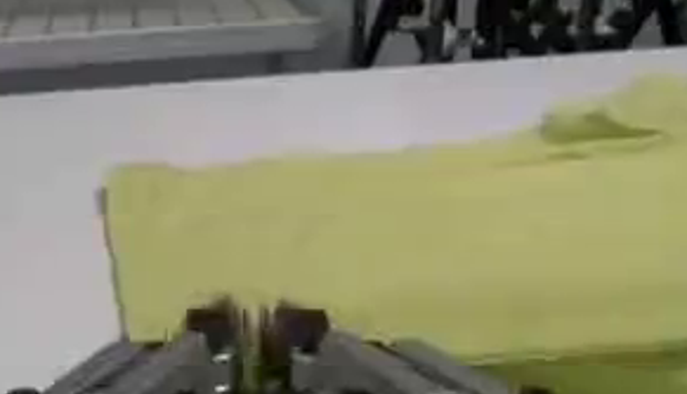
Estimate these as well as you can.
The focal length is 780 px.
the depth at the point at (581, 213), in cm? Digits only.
40.5
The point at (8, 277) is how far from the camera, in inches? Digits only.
12.8
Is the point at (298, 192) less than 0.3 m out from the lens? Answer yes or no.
No.
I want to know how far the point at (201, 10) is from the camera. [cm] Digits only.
108.7
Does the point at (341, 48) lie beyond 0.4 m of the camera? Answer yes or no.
Yes.
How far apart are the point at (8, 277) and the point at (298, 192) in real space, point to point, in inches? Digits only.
6.2
